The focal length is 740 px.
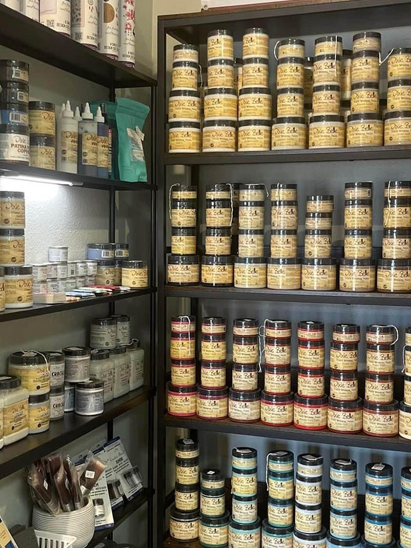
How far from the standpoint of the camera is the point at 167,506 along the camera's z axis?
2530mm

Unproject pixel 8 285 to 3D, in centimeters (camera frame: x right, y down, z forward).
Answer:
(-45, 3, 168)

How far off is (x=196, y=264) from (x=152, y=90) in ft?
2.28

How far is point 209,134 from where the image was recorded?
2.27 metres

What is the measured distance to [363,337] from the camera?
8.31ft

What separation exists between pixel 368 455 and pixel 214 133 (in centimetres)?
120

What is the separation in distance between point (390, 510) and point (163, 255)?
1025 millimetres

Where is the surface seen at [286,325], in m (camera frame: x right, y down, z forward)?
(0.24, 0.16, 2.23)

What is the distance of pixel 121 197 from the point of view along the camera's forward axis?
2.61 m

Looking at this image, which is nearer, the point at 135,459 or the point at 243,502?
the point at 243,502

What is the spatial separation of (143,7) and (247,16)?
61 cm

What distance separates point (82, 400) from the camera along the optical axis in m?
2.05

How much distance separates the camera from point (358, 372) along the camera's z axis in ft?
8.06

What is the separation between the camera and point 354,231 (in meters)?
2.14

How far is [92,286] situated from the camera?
212 cm

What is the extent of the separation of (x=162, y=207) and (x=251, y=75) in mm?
500

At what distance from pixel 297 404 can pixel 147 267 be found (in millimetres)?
642

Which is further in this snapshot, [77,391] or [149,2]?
[149,2]

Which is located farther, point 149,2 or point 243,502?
point 149,2

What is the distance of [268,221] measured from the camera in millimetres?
2579

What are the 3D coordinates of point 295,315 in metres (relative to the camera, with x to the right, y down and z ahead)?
(0.31, 0.15, 2.59)
